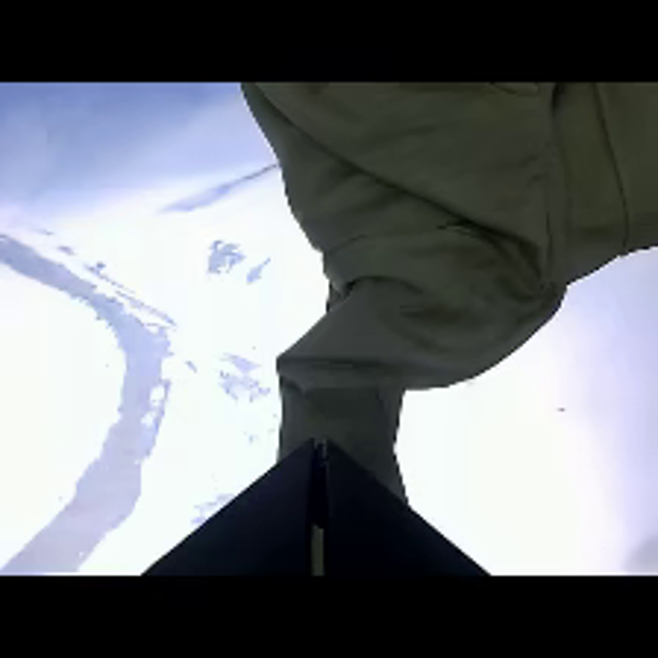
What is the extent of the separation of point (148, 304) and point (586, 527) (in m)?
0.295

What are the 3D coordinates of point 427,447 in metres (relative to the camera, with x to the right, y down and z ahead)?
(0.072, 0.064, 0.422)

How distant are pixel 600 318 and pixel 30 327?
35.3 centimetres

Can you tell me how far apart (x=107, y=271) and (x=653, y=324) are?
0.342m

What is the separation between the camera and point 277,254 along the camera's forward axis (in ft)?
1.445

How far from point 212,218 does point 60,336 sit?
118mm

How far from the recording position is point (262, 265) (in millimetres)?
439

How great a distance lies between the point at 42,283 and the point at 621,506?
14.75 inches

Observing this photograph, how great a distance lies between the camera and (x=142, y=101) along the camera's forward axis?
0.430m

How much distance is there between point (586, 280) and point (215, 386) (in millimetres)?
242

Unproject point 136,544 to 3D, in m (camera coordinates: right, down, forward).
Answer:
(-0.099, 0.118, 0.407)

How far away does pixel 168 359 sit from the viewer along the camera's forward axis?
42.6 centimetres

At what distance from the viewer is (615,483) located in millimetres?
423

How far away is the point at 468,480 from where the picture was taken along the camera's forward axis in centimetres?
42.0

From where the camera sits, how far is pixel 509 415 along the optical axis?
0.429 metres

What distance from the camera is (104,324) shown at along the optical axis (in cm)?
43.0

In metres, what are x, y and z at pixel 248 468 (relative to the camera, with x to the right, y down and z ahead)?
(-0.035, 0.076, 0.417)

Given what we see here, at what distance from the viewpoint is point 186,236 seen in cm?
43.9
